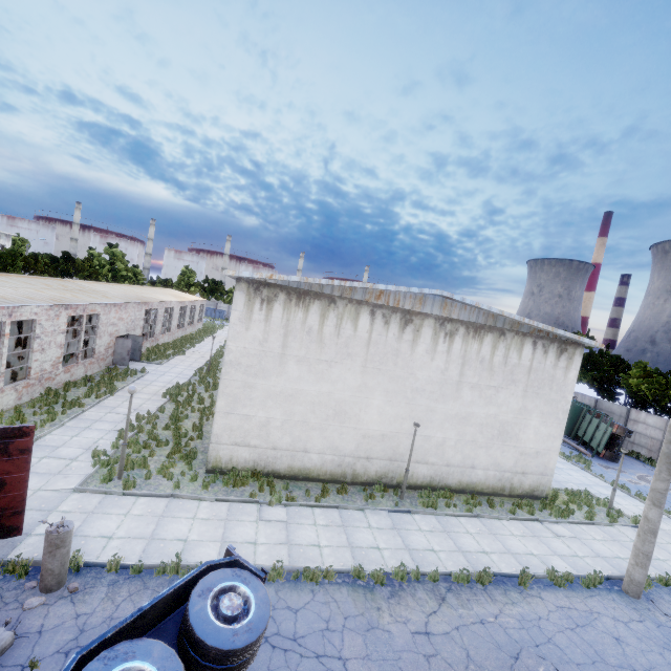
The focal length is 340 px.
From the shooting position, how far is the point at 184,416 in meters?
18.0

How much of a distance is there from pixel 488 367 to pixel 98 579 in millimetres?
15284

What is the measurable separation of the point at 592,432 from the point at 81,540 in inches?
1279

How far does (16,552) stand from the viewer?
27.7 ft

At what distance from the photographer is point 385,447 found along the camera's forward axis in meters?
14.8

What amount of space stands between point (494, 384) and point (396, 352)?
16.5 ft

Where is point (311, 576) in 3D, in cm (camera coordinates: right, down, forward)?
(-64, 656, 915)

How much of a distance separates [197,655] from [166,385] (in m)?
21.7

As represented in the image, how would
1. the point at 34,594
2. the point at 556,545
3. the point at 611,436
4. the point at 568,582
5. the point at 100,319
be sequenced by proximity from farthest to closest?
the point at 611,436 > the point at 100,319 > the point at 556,545 > the point at 568,582 > the point at 34,594

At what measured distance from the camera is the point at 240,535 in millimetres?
10453

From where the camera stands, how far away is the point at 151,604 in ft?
15.6

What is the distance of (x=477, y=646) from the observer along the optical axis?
8.20 metres

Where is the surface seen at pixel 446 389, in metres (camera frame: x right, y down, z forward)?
(4.97, 2.43, 15.08)

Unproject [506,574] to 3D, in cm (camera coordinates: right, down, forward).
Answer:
(551, 766, 1078)

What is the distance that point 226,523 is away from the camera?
10859mm

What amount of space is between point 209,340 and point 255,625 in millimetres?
45422

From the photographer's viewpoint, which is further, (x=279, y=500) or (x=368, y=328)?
(x=368, y=328)

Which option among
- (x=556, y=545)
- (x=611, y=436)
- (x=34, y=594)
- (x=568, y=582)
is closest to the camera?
(x=34, y=594)

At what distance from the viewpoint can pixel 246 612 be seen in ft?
17.3

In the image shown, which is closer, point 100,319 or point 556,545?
point 556,545

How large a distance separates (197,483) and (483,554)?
10655 millimetres

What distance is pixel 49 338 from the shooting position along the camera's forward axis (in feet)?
59.1

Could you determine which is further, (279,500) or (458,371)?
(458,371)
